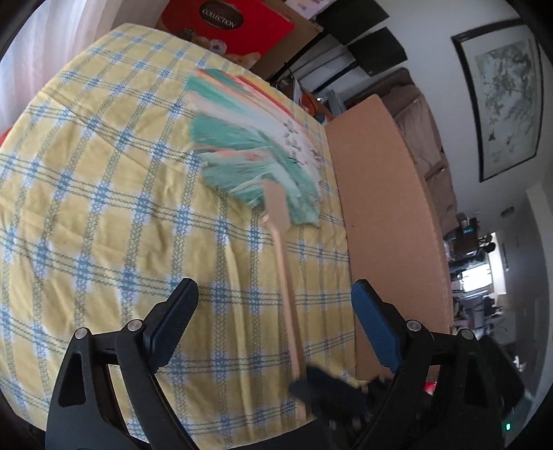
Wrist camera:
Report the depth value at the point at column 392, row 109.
83.3 cm or so.

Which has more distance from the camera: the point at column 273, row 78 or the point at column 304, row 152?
The point at column 273, row 78.

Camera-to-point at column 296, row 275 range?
18.3 cm, roughly.

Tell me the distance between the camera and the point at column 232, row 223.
About 15.5 cm from the camera.

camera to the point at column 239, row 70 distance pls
22.3 cm or so.

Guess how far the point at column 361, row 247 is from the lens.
About 24.3 cm from the camera.

